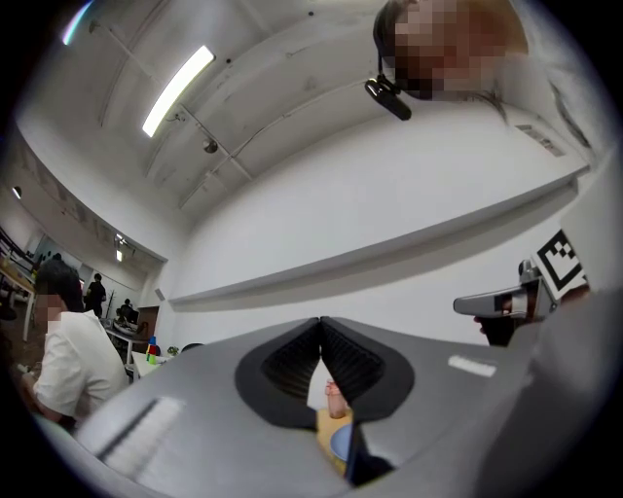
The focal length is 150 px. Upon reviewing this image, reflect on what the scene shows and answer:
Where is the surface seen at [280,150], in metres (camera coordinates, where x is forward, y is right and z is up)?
(1.654, -0.427, 1.255)

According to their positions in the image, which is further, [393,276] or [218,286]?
[218,286]

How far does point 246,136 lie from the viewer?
160.2cm

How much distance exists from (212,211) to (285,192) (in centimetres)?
178.8

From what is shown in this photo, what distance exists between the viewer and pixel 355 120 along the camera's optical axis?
1.366 m

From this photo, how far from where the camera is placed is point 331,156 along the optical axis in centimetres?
123.5

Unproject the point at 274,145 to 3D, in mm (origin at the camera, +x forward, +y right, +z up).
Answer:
(1595, -494, 1294)

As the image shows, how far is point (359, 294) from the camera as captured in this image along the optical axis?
0.719 m

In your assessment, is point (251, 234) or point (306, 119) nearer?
point (251, 234)

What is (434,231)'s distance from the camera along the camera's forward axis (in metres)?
0.582

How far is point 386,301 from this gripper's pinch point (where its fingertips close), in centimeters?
66.7

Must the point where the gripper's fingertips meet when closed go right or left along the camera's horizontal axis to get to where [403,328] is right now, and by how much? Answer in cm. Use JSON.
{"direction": "right", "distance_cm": 39.4}

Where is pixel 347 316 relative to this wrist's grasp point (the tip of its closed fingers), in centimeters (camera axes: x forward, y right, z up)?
(58.1, 16.0, -30.1)

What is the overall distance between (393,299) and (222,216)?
84.11 inches

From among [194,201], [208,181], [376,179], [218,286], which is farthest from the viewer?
[194,201]

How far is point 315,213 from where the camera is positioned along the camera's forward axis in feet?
3.043

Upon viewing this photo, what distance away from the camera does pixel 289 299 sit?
0.894 m

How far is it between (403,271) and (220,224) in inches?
78.90

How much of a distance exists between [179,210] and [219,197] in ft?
3.412

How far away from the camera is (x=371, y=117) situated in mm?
1320

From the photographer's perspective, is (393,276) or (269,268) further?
(269,268)

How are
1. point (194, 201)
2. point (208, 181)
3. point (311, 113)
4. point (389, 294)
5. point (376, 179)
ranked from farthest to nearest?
point (194, 201) > point (208, 181) > point (311, 113) > point (376, 179) > point (389, 294)

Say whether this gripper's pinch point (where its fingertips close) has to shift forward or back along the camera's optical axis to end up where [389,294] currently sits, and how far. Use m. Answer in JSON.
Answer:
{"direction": "forward", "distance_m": 0.540}

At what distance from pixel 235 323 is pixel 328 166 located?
4.955 ft

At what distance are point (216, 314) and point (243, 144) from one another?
1.939 m

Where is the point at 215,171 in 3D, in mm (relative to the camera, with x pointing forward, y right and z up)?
(1752, -1436, 1107)

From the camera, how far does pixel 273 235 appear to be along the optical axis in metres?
1.022
